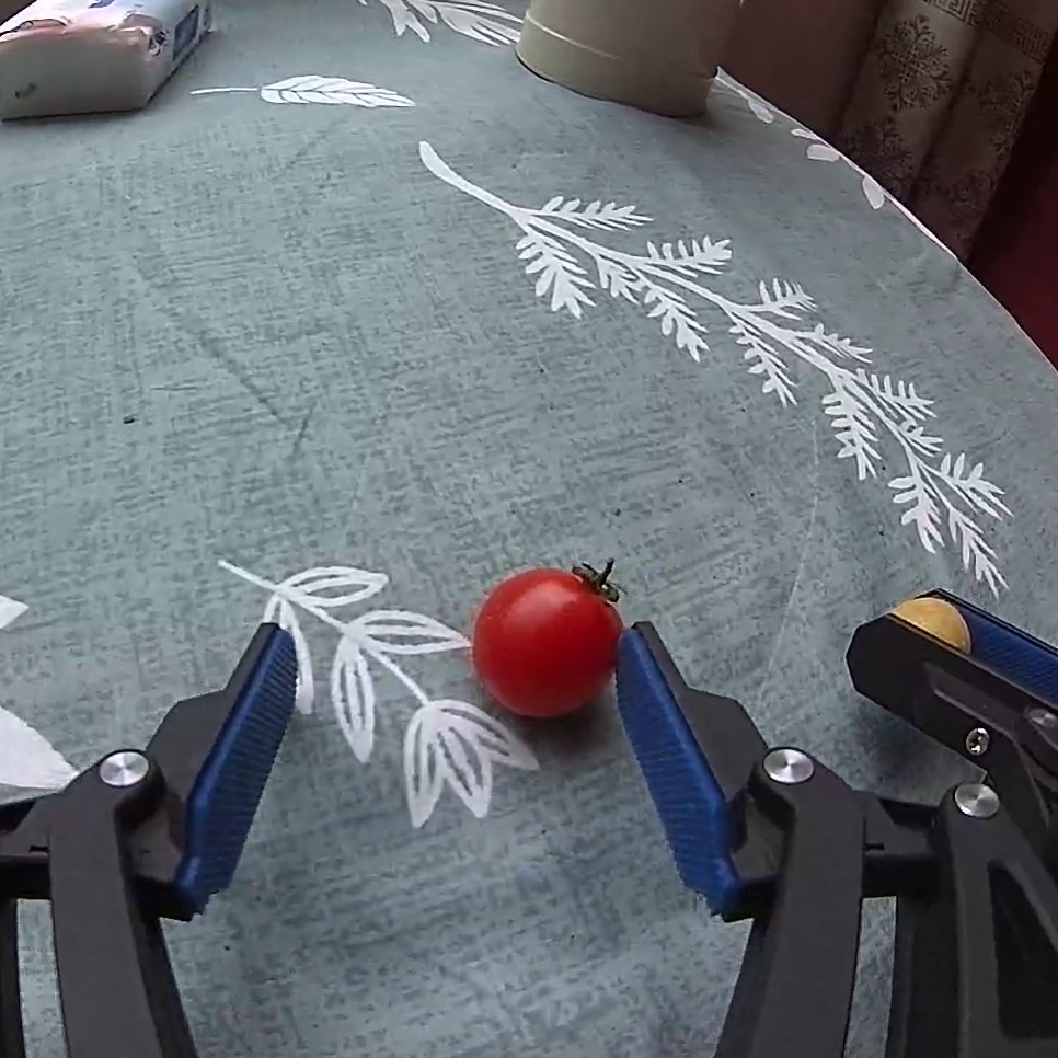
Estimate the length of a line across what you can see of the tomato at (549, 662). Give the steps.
True size ≈ 2.9 cm
Endpoints: (539, 567), (555, 719)
Apparent size = sqrt((555 - 539)^2 + (719 - 567)^2) = 153 px
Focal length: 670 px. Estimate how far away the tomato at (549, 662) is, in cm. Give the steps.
Distance from the camera = focal length * true size / apparent size = 670 * 2.9 / 153 = 12.7 cm
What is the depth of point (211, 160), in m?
0.235
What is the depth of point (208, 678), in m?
0.126
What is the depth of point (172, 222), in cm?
21.0
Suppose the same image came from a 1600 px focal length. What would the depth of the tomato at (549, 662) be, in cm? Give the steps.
Distance from the camera = focal length * true size / apparent size = 1600 * 2.9 / 153 = 30.3 cm
